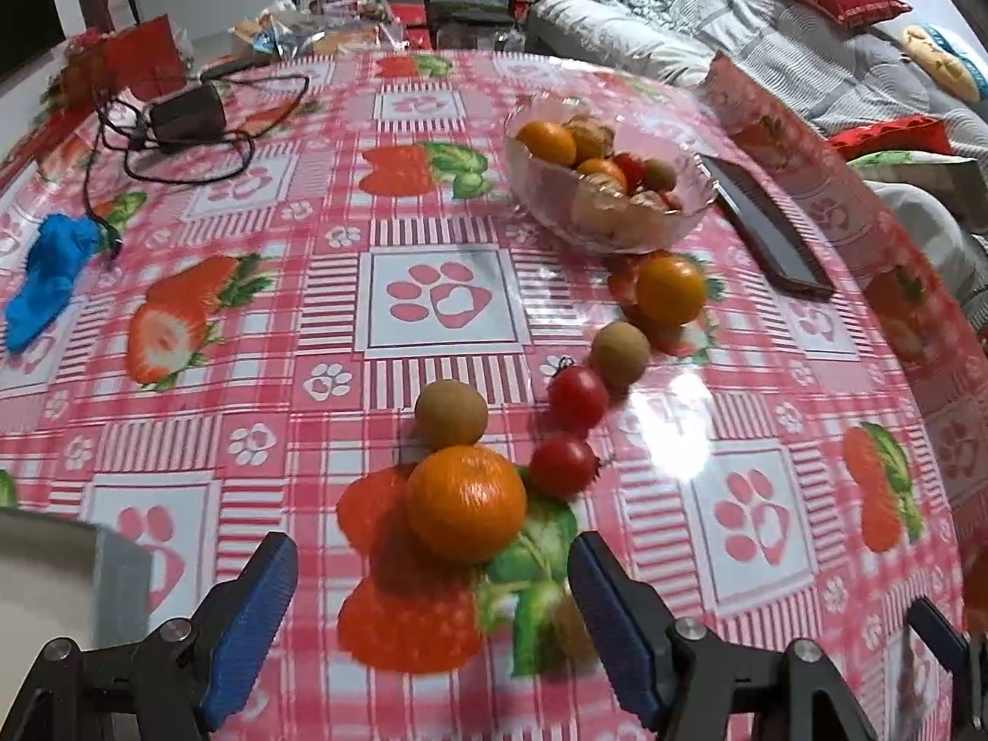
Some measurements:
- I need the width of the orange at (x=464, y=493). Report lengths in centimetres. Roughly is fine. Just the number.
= 4
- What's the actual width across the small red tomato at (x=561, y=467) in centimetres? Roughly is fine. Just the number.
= 2
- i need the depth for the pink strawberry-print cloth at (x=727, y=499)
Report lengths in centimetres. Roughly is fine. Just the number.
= 15
